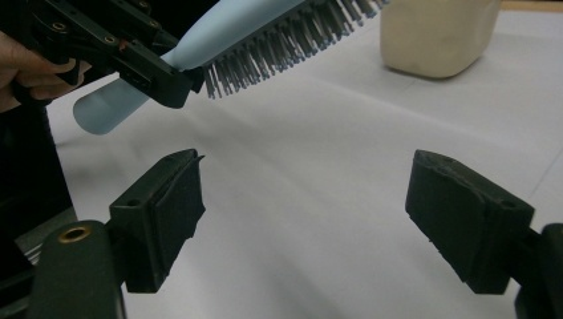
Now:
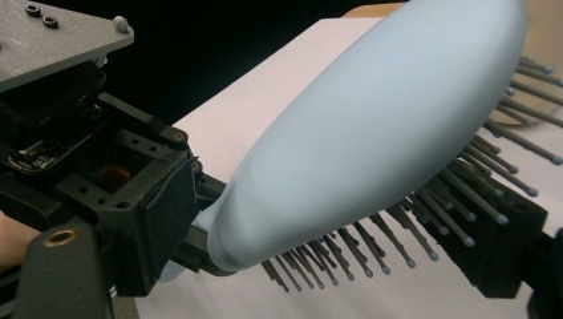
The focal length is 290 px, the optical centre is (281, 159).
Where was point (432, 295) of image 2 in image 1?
[356, 186]
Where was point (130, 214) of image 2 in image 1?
moved
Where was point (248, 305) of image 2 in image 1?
hidden
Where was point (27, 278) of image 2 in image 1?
on the gripper
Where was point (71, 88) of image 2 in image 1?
out of view
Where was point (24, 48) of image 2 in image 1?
out of view
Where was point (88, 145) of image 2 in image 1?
out of view
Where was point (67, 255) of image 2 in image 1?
on the gripper
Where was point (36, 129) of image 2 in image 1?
out of view
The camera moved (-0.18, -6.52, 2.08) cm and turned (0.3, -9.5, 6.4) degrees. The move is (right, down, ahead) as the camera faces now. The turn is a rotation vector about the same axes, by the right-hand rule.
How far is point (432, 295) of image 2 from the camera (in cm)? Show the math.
Same point in image 1: (356, 186)
Lens distortion: small
Without the rotation = (356, 186) rotated by (-0.3, 9.5, -6.4) degrees = (413, 177)
Shift in y = 177 - 295 = -118 px
Pixels from centre = 177 - 159 = 18 px
Depth = (focal length * move down - pixels from centre * move ahead) / shift = (290 * (-6.52) - 18 * 2.08) / (-118) = (-1890.8 - 37.44) / (-118) = -1928.24 / (-118) = 16.3 cm
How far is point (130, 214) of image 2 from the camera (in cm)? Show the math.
Same point in image 1: it moved, so can't triangulate
Depth by eye ~ 6.2 cm
